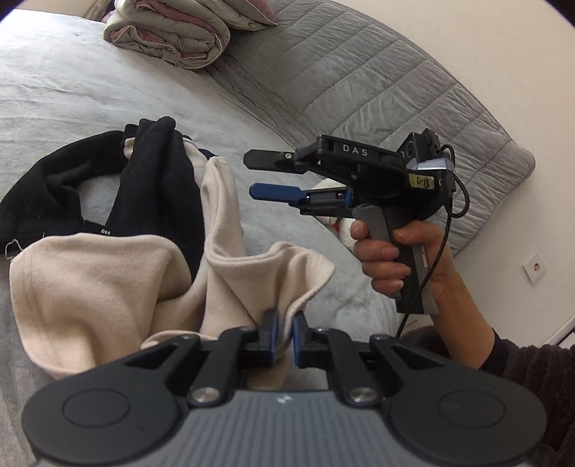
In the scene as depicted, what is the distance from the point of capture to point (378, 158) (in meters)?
0.20

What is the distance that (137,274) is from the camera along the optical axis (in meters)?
0.13

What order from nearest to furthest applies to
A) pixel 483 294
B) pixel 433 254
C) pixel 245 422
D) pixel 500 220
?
pixel 245 422 → pixel 433 254 → pixel 483 294 → pixel 500 220

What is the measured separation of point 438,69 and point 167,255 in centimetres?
104.3

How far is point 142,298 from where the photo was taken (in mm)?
128

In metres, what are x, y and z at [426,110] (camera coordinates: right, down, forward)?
(0.471, -0.472, 0.701)

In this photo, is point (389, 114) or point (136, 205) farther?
point (389, 114)

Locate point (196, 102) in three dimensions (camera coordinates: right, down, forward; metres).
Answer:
(-0.229, -0.398, 0.601)

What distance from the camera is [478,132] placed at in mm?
637

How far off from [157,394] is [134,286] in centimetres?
8.7

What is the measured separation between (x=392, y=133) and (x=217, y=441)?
880mm

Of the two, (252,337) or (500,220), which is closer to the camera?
(252,337)

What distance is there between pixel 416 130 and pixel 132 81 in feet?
2.66

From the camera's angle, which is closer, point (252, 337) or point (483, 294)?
point (252, 337)

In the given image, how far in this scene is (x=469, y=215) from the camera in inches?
26.13

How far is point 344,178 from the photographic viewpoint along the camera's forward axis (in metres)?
0.21

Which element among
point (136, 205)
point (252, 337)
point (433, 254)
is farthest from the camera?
point (433, 254)

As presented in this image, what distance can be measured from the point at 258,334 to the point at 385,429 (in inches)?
2.63

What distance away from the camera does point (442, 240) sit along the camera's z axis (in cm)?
22.7

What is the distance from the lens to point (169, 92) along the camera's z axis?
53.6 centimetres

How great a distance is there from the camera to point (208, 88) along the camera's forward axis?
0.77 m

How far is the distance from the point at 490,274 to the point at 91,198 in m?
0.84

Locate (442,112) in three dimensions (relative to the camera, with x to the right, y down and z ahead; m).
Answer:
(0.525, -0.463, 0.680)
